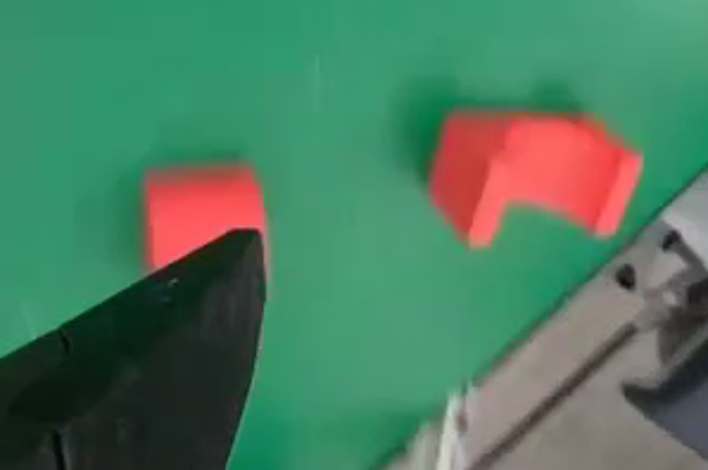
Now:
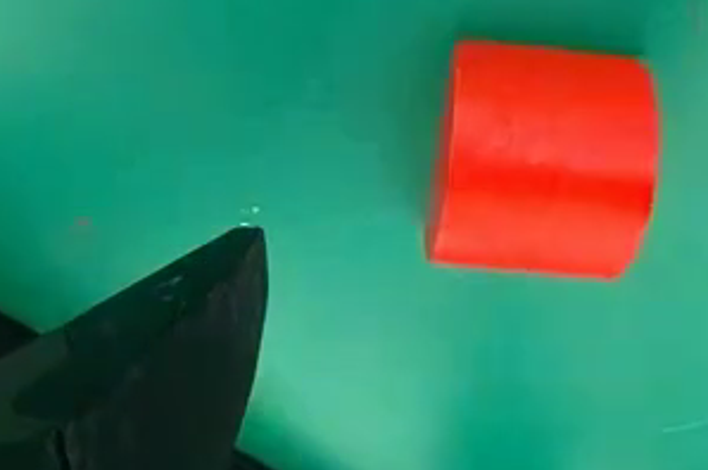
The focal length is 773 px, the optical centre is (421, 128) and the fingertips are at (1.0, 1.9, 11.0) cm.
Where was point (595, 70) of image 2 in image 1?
[222, 172]
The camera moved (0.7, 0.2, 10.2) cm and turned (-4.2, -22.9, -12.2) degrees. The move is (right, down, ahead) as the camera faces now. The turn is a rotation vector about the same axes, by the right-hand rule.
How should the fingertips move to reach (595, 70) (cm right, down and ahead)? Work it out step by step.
Same point in image 1: (222, 172)
Lens distortion: small
With the camera's turn undone = (222, 172) rotated by (4.2, 22.9, 12.2) degrees = (535, 105)
Shift in x = 535 - 595 = -60 px
Pixels from centre = 535 - 421 = 114 px
Depth = (focal length * move right - pixels from centre * move ahead) / shift = (773 * 0.7 - 114 * 10.2) / (-60) = (541.1 - 1162.8) / (-60) = -621.7 / (-60) = 10.4 cm
Right of the camera = (x - centre x) * depth / focal length = (595 - 421) * 10.4 / 773 = 2.3 cm
Down from the camera = (y - centre y) * depth / focal length = (70 - 128) * 10.4 / 773 = -0.8 cm
Offset = (right, down, depth) - fingertips = (2.3, -0.8, 10.4) - (1.0, 1.9, 11.0) = (1.3, -2.7, -0.6) cm
Is that point where the fingertips would close? no
